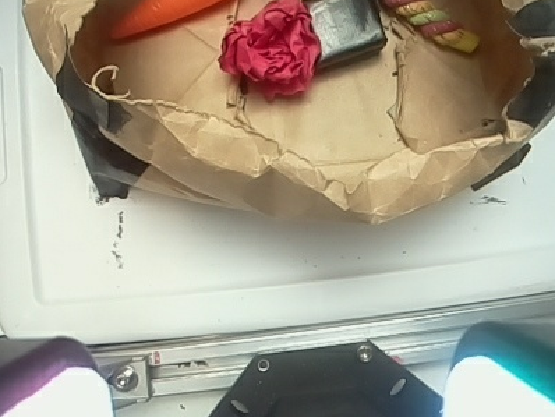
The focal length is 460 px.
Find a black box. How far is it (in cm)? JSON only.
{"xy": [346, 25], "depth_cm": 27.9}
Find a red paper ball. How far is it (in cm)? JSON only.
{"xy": [271, 48], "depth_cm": 26.4}
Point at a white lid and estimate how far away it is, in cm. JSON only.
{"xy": [301, 260], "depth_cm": 28.2}
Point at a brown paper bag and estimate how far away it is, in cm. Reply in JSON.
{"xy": [301, 176], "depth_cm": 18.2}
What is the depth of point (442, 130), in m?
0.291
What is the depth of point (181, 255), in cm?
28.4
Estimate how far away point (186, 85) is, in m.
0.296
